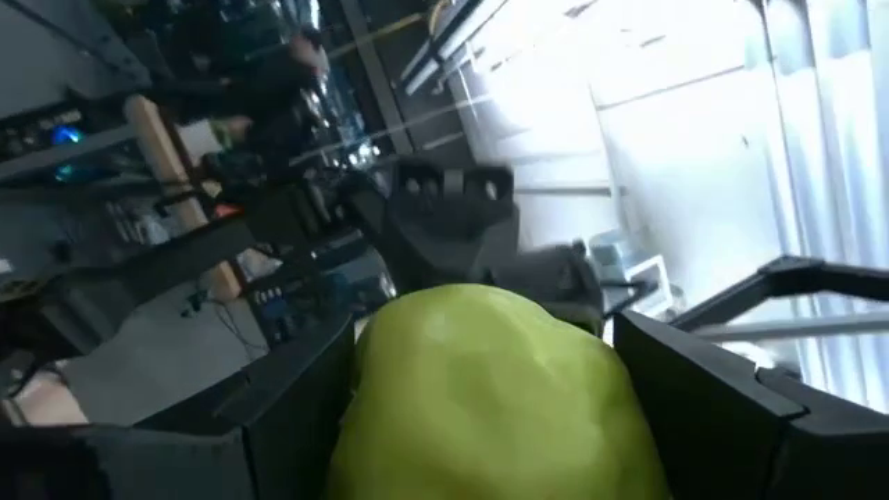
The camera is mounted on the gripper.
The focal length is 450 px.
**Question:** Give the straight-line distance between the fruit @ <382, 375> and the tool tip. Reply in plain English.
**Answer:** The fruit @ <382, 375> lies roughly 1.4 inches from the fingertips.

